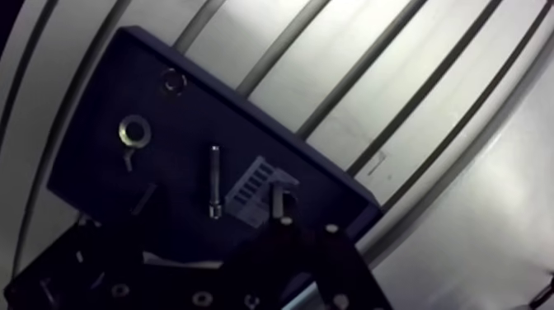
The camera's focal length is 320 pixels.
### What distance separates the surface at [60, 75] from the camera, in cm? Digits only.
17.6

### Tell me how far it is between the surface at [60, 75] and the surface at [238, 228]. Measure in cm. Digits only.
17.4

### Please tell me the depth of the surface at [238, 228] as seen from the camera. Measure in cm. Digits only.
23.5

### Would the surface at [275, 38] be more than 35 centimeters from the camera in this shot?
no

